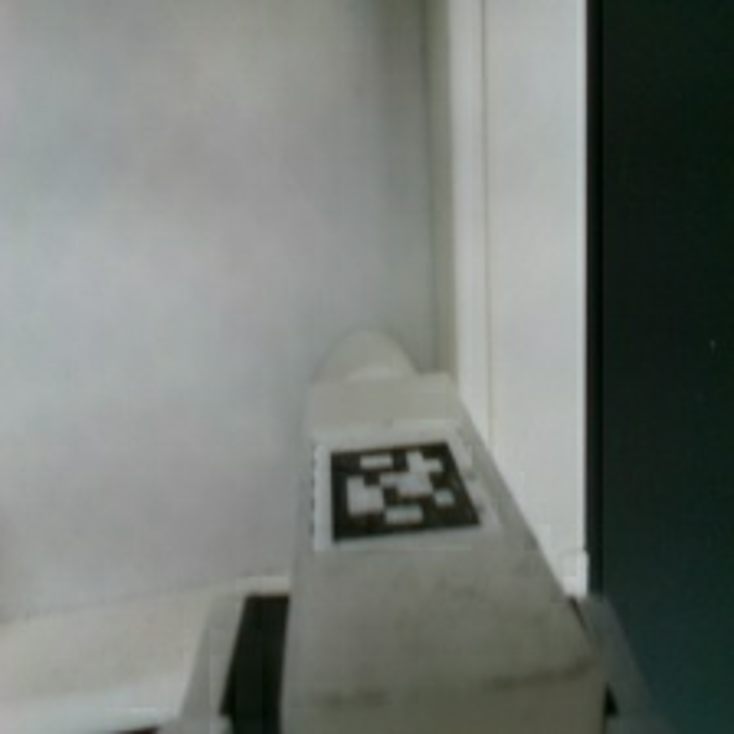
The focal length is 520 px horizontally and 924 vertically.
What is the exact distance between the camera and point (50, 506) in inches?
5.32

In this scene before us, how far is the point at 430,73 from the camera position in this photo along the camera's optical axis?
0.410 feet

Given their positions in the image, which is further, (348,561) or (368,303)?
(368,303)

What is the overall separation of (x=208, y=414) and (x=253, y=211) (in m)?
0.032

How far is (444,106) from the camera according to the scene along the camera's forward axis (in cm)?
11.2

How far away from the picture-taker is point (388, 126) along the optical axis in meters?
0.129

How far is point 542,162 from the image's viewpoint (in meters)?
0.105

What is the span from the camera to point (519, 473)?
0.374 feet

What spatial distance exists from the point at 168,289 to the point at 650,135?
125mm

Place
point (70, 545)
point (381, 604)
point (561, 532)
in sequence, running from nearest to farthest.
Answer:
point (381, 604)
point (561, 532)
point (70, 545)

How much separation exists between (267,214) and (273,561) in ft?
0.173

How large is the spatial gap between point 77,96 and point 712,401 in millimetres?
172

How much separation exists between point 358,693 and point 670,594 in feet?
0.443

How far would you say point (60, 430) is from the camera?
0.133m

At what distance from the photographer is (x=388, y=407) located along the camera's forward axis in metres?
0.097

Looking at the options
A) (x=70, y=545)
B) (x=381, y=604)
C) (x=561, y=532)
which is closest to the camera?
(x=381, y=604)

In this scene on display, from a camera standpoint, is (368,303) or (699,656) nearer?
(368,303)

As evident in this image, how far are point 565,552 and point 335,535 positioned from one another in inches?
2.71

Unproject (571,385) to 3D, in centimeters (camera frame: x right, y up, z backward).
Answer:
(4.3, -0.3, -11.2)

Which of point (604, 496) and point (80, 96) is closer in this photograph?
point (80, 96)

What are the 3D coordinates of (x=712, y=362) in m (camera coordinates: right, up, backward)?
(0.094, 0.000, -0.144)

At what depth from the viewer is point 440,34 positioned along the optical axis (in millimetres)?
112

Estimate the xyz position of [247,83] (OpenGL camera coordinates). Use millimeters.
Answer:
(-30, 38, -126)
